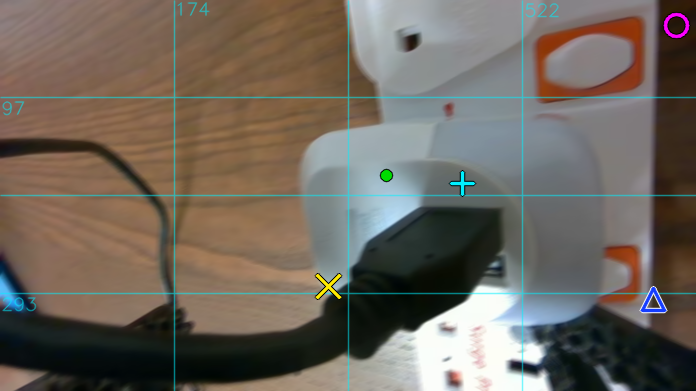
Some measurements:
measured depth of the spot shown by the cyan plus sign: 7 cm
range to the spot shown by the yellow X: 9 cm
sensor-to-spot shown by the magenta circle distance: 9 cm
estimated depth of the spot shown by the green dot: 7 cm
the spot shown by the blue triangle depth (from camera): 11 cm
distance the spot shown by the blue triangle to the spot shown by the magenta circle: 8 cm
